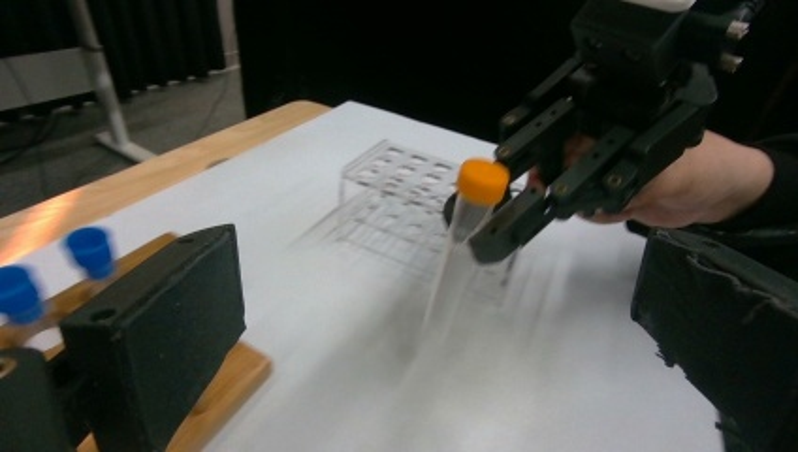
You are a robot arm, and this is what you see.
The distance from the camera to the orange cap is 171 mm.
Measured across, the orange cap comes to 22 mm.
